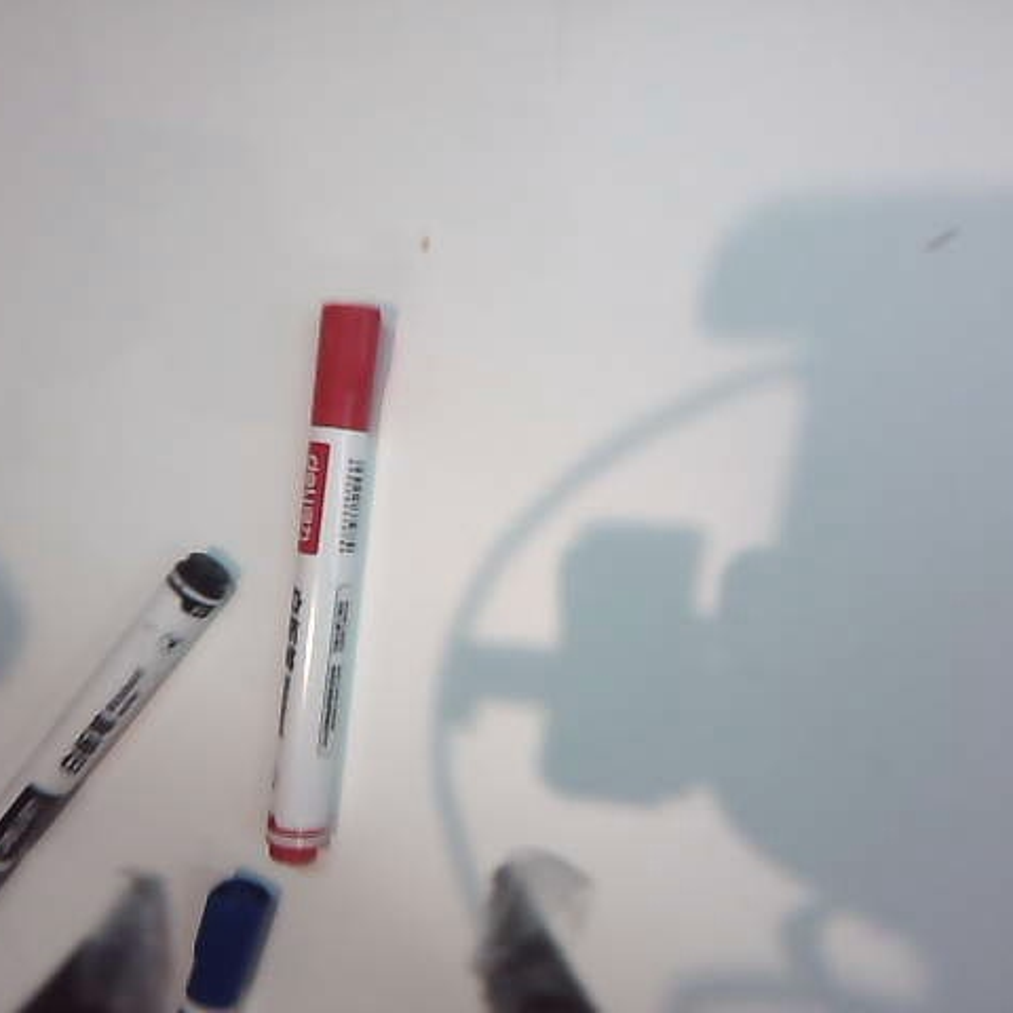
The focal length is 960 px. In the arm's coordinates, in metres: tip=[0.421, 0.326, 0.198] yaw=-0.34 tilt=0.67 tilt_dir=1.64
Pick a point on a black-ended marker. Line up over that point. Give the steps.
Black-ended marker: pixel (195, 589)
Where the gripper would land: (575, 688)
Gap right in the image ≈ -0.098 m
Gap up in the image ≈ 0.022 m
Image right, in the arm's axes = (cos(yaw), sin(yaw)) = (cos(-0.34), sin(-0.34)) = (0.943, -0.333)
Image up, in the arm's axes = (-sin(yaw), cos(yaw)) = (0.333, 0.943)
Move = gap right * image right + gap up * image up = -0.098 * (0.943, -0.333) + 0.022 * (0.333, 0.943) = (-0.085, 0.053) m
New position = tip + move = (0.421, 0.326) + (-0.085, 0.053) = (0.336, 0.379) m
Length of the move = sqrt((-0.085)^2 + 0.053^2) = 0.100 m
Lined up before the move (within 0.02 m)? 0.100 >= 0.02, so no
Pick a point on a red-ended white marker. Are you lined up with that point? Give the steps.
Red-ended white marker: pixel (332, 528)
Where the gripper would land: (575, 688)
Gap right in the image ≈ -0.059 m
Gap up in the image ≈ 0.038 m
Image right, in the arm's axes = (cos(yaw), sin(yaw)) = (cos(-0.34), sin(-0.34)) = (0.943, -0.333)
Image up, in the arm's axes = (-sin(yaw), cos(yaw)) = (0.333, 0.943)
Move = gap right * image right + gap up * image up = -0.059 * (0.943, -0.333) + 0.038 * (0.333, 0.943) = (-0.043, 0.055) m
New position = tip + move = (0.421, 0.326) + (-0.043, 0.055) = (0.378, 0.381) m
Length of the move = sqrt((-0.043)^2 + 0.055^2) = 0.070 m
Lined up (within 0.02 m)? 0.070 >= 0.02, so no
